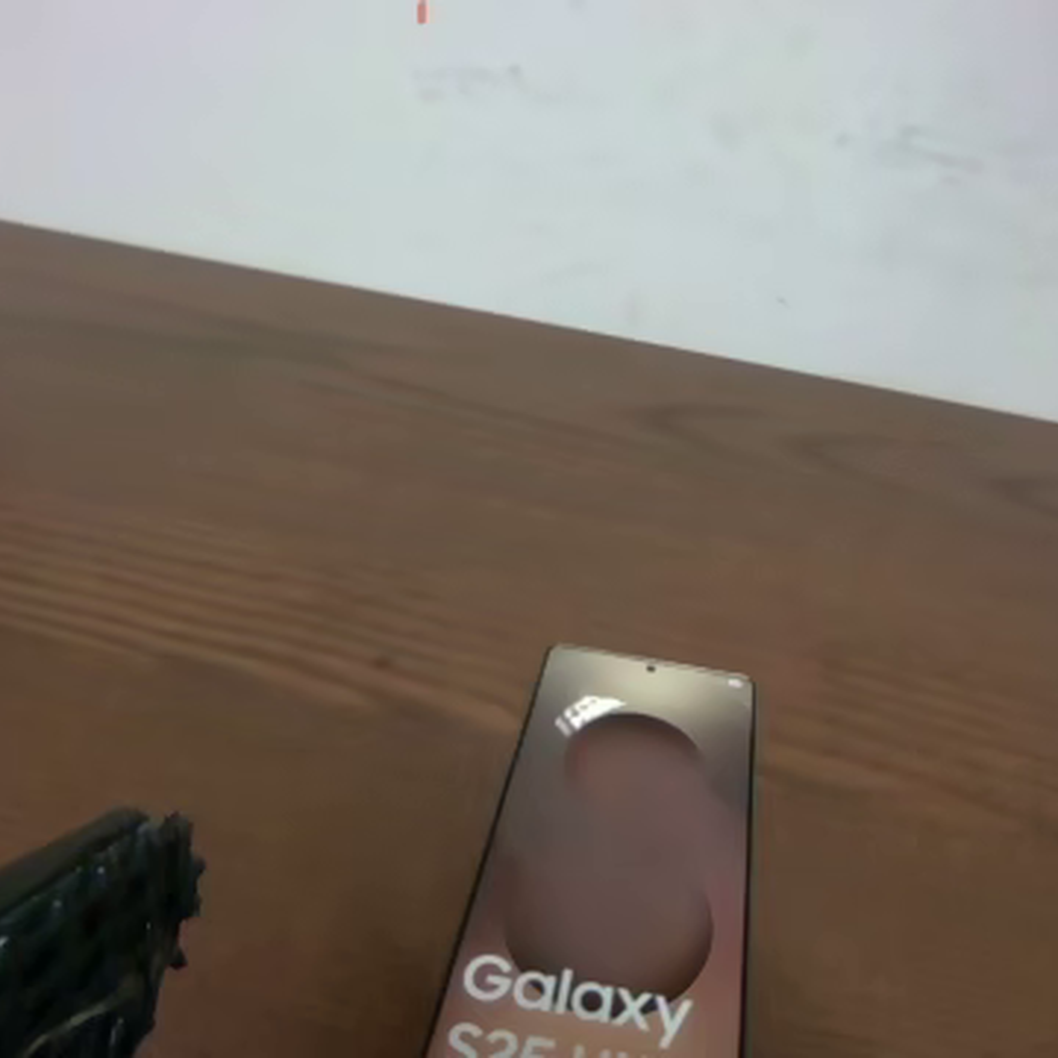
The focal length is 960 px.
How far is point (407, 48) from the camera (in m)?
0.538
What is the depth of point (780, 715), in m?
0.346
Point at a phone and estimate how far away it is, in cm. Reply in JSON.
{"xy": [598, 956], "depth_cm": 24.7}
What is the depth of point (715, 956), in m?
0.252
